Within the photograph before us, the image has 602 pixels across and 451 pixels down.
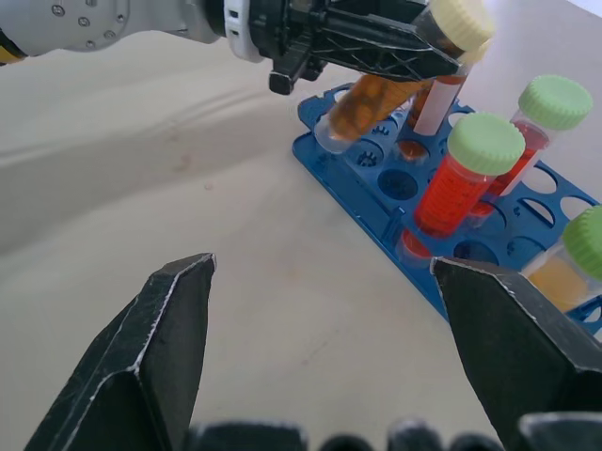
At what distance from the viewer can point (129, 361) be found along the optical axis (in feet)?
0.192

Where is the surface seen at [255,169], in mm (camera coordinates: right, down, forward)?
(-34, -46, 309)

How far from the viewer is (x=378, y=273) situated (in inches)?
10.58

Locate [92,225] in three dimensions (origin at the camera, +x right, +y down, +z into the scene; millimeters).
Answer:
(-144, 0, 260)

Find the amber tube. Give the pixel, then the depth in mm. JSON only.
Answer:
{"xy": [376, 93], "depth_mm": 222}

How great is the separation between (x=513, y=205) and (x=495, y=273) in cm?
21.3

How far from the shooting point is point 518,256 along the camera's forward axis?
236 mm

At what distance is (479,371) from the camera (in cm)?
8.0

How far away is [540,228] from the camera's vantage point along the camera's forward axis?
0.814 feet

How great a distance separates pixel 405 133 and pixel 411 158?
23 millimetres

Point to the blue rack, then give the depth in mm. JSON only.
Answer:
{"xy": [376, 201], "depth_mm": 259}

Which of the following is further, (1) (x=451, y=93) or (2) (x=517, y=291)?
(1) (x=451, y=93)

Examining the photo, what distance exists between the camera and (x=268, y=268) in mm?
259

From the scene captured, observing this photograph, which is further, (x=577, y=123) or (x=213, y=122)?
(x=213, y=122)

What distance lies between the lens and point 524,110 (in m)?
0.211

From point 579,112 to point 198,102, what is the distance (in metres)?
0.289

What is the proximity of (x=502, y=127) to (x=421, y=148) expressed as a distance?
93mm

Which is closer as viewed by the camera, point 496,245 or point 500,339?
point 500,339

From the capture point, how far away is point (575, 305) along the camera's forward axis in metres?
0.179
